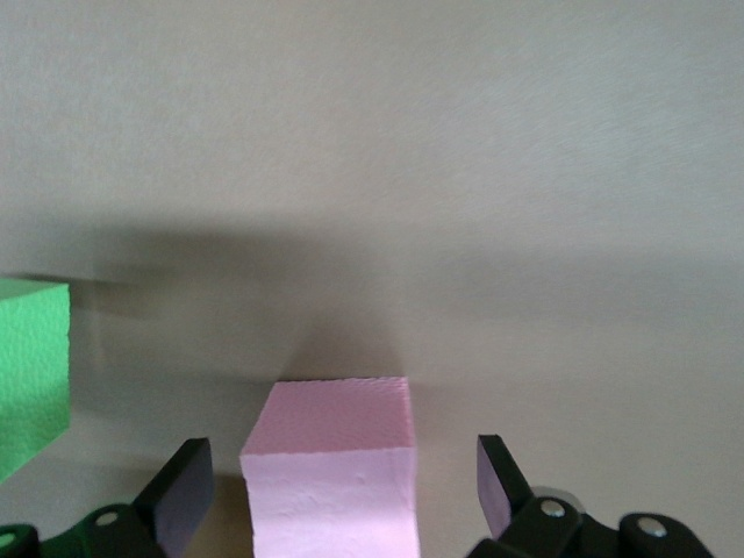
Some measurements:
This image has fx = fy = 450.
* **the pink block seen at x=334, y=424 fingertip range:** 0.8 centimeters
